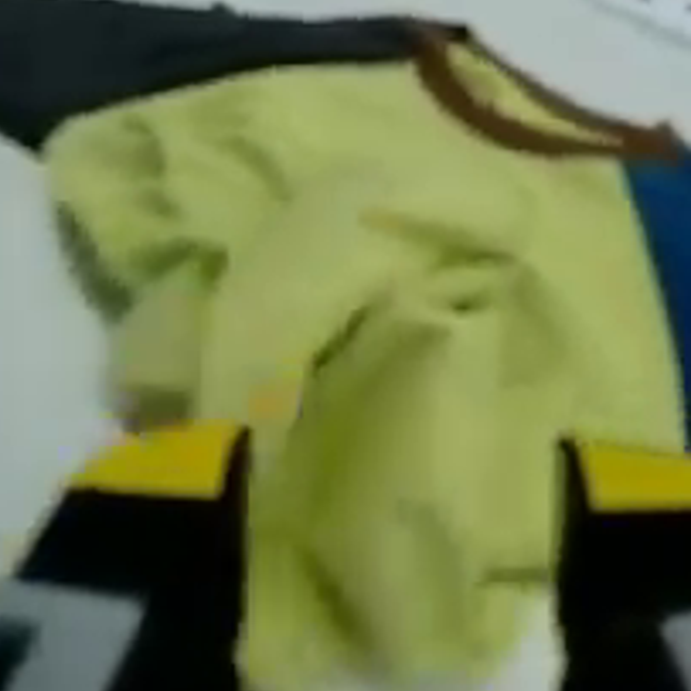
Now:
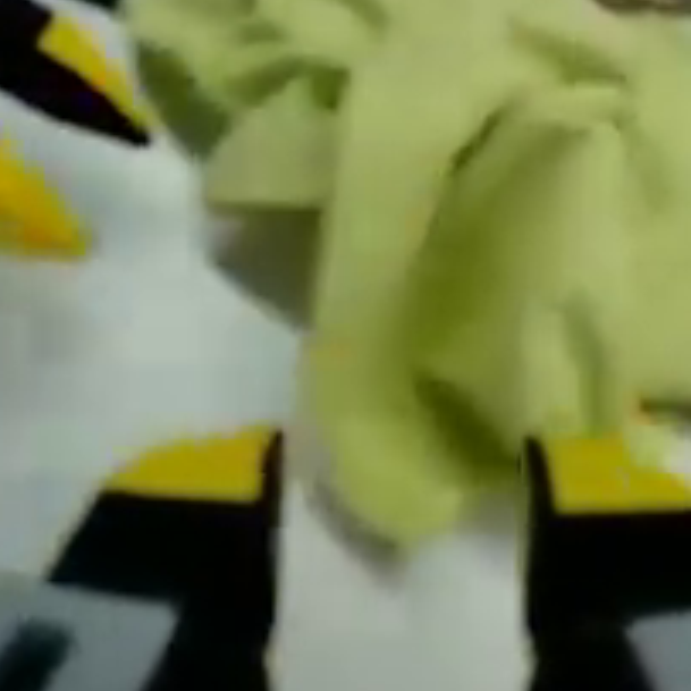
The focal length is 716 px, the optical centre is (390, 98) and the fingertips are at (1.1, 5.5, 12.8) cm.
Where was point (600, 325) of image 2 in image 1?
[452, 522]
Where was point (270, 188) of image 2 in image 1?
[162, 365]
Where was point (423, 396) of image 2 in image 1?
[302, 566]
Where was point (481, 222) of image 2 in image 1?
[351, 413]
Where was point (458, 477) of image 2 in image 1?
[336, 642]
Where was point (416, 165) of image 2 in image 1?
[290, 351]
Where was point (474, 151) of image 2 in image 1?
[337, 349]
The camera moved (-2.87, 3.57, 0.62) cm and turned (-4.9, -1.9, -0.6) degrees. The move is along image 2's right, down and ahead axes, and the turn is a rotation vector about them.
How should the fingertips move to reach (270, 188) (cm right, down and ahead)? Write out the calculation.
Same point in image 1: (162, 365)
Lens distortion: too large to triangulate
Depth ≈ 19.6 cm
Right of the camera = (x − centre x) × depth / focal length = (270 − 390) × 19.6 / 716 = -3.3 cm
Down from the camera = (y − centre y) × depth / focal length = (188 − 98) × 19.6 / 716 = 2.5 cm
From the fingertips = (right, down, depth) − fingertips = (-3.3, 2.5, 19.6) − (1.1, 5.5, 12.8) = (-4.4, -3.0, 6.8) cm
If I closed now, would that point be between the fingertips? no
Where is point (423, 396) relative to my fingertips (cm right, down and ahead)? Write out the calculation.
Same point in image 1: (302, 566)
Lens distortion: too large to triangulate
Depth ≈ 15.9 cm
Right of the camera ≈ 0.8 cm
Down from the camera ≈ 7.1 cm
From the fingertips = (right, down, depth) − fingertips = (0.8, 7.1, 15.9) − (1.1, 5.5, 12.8) = (-0.3, 1.6, 3.1) cm
If I closed now, would that point be between the fingertips? no
